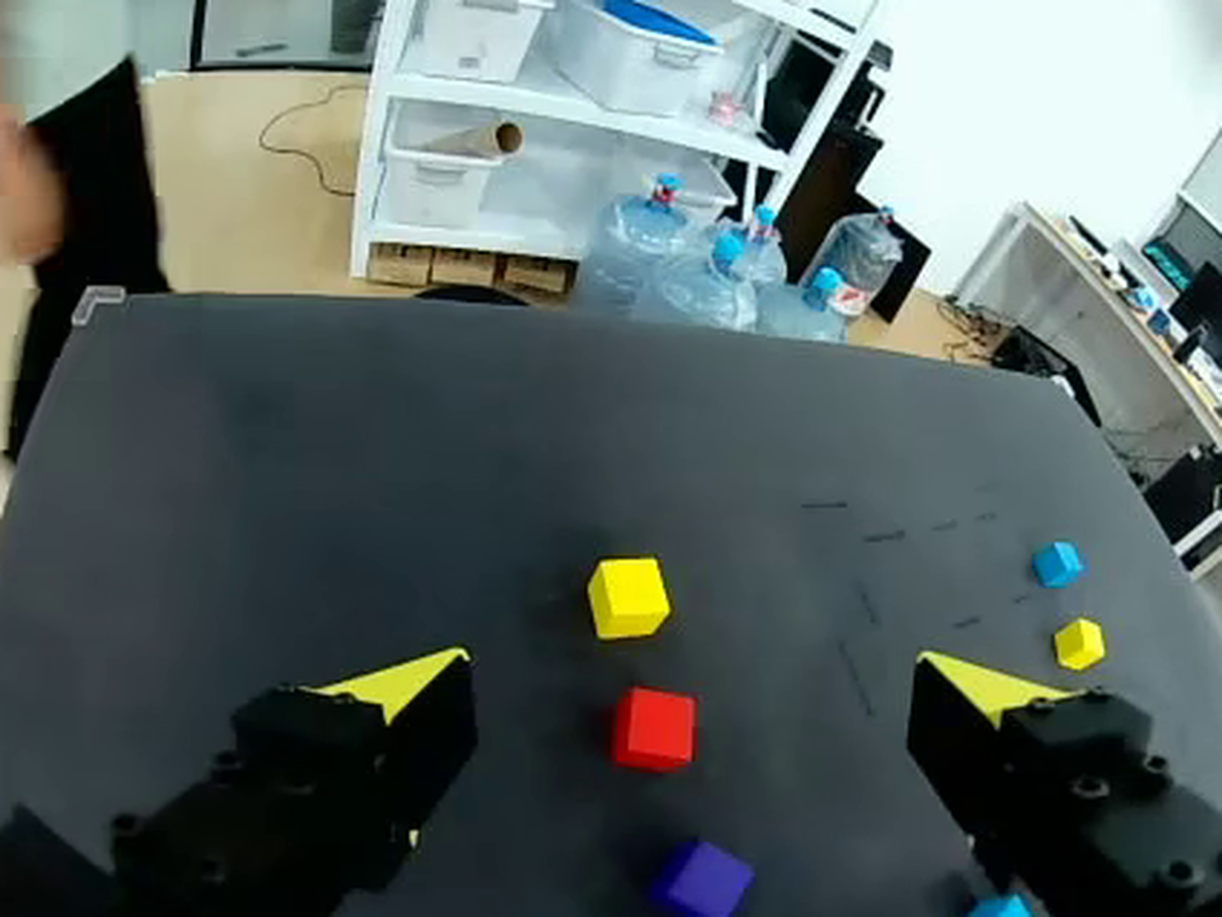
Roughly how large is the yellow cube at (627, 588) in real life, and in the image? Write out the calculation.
Physical span ≈ 3.8 cm
Opposite edges: (625, 561), (631, 636)
Span in the image = √((631 - 625)² + (636 - 561)²) = 75 px
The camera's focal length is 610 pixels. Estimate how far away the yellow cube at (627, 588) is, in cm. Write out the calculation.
Distance from the camera = focal length · physical span / span in the image = 610 · 3.8 / 75 = 30.9 cm
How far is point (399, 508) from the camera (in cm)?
29.4
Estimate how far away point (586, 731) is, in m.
0.259
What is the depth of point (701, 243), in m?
1.411
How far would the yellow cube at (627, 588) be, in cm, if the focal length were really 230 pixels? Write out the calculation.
Distance from the camera = focal length · physical span / span in the image = 230 · 3.8 / 75 = 11.7 cm
